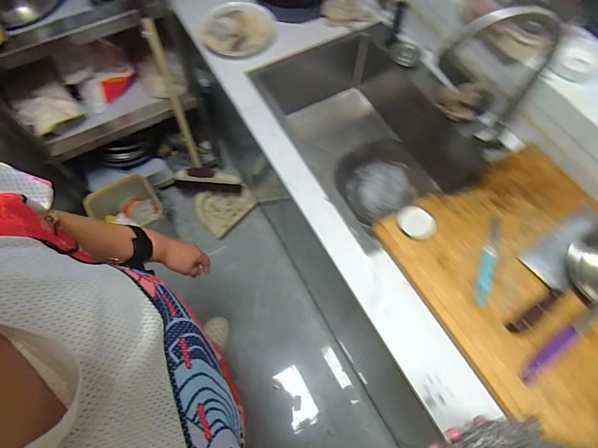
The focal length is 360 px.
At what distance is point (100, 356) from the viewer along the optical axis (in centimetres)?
23.6

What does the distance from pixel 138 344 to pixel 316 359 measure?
47.50 inches

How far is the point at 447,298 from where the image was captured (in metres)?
0.664

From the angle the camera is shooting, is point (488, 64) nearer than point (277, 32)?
Yes

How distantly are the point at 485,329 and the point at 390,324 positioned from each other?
0.528 ft

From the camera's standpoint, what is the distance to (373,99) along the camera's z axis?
1146 mm

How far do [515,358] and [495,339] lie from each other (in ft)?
0.128

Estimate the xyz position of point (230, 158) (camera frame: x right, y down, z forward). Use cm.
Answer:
(-32.9, -31.2, 174.6)

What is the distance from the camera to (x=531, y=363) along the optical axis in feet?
1.963

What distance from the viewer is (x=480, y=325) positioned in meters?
0.639

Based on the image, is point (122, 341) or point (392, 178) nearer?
point (122, 341)

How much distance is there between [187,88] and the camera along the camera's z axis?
1320 millimetres

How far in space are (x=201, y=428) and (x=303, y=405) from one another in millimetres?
2703

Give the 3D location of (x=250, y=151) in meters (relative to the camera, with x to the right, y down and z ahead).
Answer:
(-0.229, -0.342, 1.718)

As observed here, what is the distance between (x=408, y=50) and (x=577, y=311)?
702 mm

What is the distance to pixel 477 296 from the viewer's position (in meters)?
0.656

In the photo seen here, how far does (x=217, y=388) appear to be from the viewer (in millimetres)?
298

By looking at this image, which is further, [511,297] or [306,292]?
[306,292]

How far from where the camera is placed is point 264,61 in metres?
0.968

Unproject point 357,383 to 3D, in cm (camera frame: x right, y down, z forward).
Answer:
(21.1, 57.1, 130.6)

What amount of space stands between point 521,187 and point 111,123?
52.25 inches

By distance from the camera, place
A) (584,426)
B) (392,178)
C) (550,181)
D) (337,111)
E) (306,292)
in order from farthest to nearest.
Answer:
(306,292)
(337,111)
(392,178)
(550,181)
(584,426)

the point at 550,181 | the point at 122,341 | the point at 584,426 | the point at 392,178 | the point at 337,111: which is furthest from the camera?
the point at 337,111
